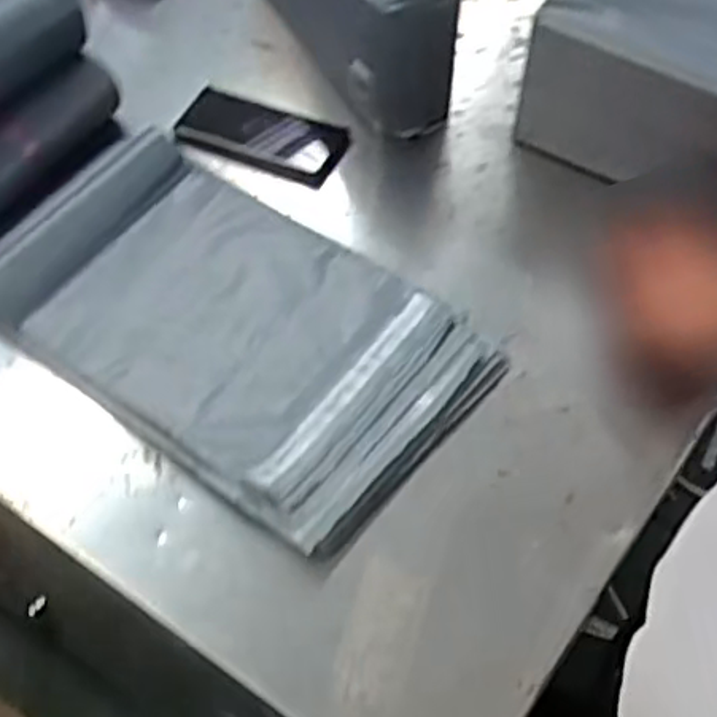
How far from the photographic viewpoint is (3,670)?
1467mm

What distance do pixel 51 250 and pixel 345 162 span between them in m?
0.308

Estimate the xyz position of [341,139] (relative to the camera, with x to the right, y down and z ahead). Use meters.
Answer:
(-0.019, -0.219, 0.948)

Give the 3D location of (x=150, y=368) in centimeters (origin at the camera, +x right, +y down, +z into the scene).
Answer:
(-17.1, 0.8, 74.9)

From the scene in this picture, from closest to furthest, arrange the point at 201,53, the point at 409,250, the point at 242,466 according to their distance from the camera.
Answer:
1. the point at 242,466
2. the point at 409,250
3. the point at 201,53

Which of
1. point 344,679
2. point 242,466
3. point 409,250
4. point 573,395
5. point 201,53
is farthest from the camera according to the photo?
point 201,53

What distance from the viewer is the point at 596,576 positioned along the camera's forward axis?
67.2cm

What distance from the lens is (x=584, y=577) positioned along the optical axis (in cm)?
67.2

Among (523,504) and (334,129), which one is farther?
(334,129)

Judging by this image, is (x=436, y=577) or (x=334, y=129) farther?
(x=334, y=129)

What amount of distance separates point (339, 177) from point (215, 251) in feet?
0.510

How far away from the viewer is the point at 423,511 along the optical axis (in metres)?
0.689

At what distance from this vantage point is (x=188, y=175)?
0.867 meters

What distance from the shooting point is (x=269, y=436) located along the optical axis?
710 millimetres

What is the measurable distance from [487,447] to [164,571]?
26.4 centimetres

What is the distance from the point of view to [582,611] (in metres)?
0.661

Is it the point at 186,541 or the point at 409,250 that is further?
the point at 409,250

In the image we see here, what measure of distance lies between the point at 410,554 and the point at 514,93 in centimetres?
52.6

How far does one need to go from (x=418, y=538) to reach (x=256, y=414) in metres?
0.159

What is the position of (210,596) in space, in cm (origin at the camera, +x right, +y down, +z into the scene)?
(-10.6, 17.2, 65.0)

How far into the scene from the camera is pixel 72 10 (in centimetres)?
89.5

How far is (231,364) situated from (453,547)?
233 mm

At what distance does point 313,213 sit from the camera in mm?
883
